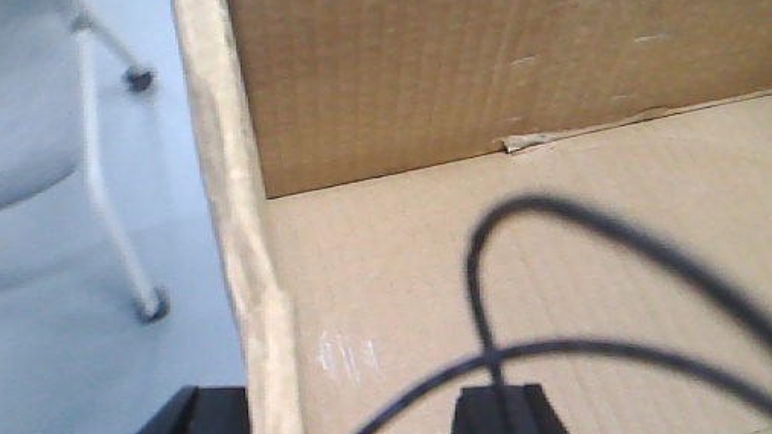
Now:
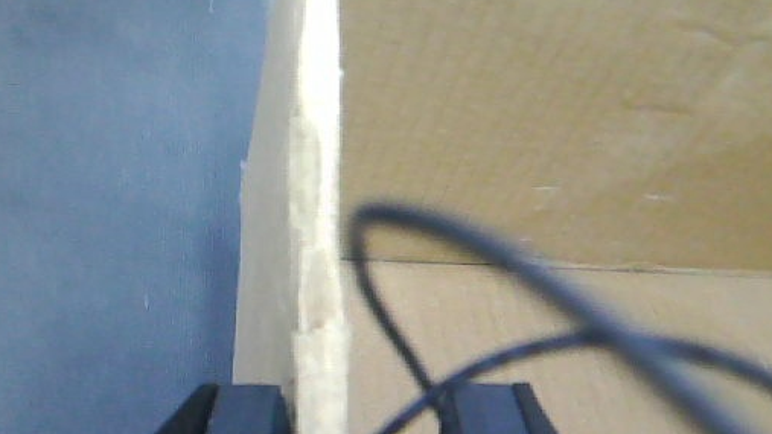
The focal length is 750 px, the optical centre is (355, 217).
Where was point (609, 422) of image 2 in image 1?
[601, 313]
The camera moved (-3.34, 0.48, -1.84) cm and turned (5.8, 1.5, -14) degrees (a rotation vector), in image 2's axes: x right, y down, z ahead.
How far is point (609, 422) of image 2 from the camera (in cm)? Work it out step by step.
Match in image 1: (601, 313)
Lens distortion: small
With the camera's turn undone = (601, 313) rotated by (-5.8, -1.5, 14) degrees = (545, 445)
Disparity in x = 545 - 609 = -64 px
Pixels from centre = 545 - 355 = 190 px
Depth = (focal length * move right - pixels from centre * move ahead) / disparity = (750 * (-3.34) - 190 * (-1.84)) / (-64) = (-2505 - (-349.6)) / (-64) = -2155.4 / (-64) = 33.7 cm
